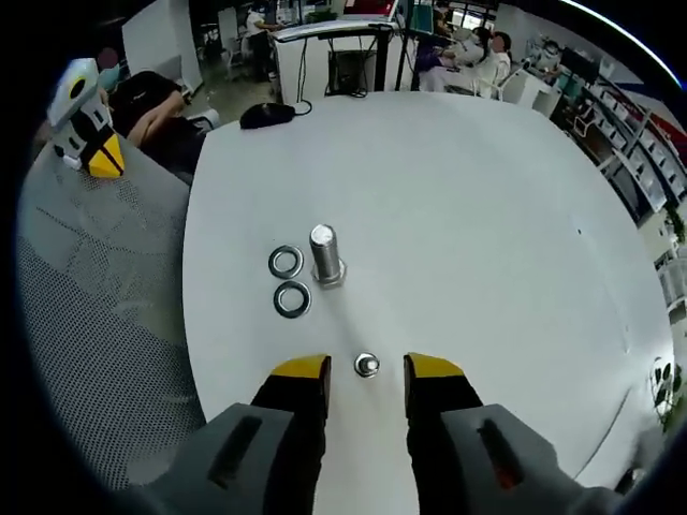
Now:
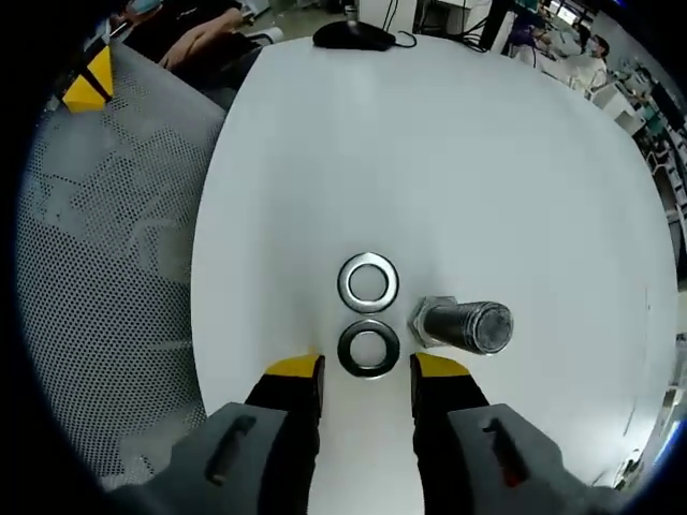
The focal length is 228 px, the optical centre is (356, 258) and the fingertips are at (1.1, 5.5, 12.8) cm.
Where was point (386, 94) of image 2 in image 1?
[306, 152]
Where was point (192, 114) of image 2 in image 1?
[165, 190]
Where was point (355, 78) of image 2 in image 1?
[276, 147]
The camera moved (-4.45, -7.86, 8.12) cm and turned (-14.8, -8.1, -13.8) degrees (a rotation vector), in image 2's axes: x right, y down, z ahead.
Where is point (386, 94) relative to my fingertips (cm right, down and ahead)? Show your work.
In image 1: (306, 152)
Lens distortion: too large to triangulate
Estimated depth: about 17.7 cm
Right of the camera: about 2.9 cm
Down from the camera: about -15.8 cm
Offset = (right, down, depth) - fingertips = (2.9, -15.8, 17.7) - (1.1, 5.5, 12.8) = (1.8, -21.3, 4.9) cm
Between the fingers? no
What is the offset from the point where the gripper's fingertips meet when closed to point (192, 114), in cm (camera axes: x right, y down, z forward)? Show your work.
In image 1: (165, 190)
Lens distortion: too large to triangulate
Estimated depth: about 14.7 cm
Right of the camera: about -16.3 cm
Down from the camera: about -14.3 cm
Offset = (right, down, depth) - fingertips = (-16.3, -14.3, 14.7) - (1.1, 5.5, 12.8) = (-17.4, -19.8, 1.9) cm
Between the fingers? no
